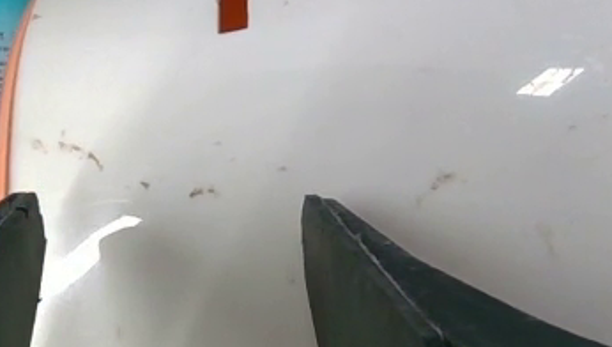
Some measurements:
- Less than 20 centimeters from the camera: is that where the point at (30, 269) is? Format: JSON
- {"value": true}
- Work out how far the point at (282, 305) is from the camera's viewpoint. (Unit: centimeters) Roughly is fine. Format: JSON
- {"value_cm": 16}
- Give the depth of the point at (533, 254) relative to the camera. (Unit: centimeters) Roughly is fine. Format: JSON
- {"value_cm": 15}
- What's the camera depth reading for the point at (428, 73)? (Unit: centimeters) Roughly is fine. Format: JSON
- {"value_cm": 16}
